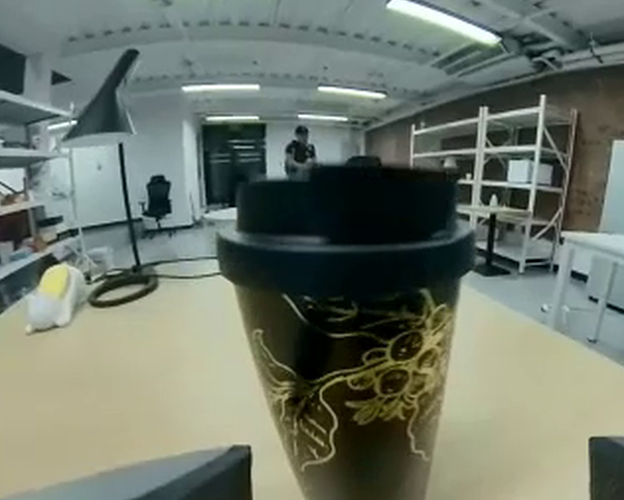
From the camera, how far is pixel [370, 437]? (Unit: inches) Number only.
3.7
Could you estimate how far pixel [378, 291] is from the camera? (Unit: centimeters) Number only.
8.0
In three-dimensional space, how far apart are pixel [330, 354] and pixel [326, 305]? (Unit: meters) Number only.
0.017
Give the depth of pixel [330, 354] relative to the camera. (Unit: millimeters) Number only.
88
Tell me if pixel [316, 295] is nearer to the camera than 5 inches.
Yes
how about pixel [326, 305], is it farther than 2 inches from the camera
Yes
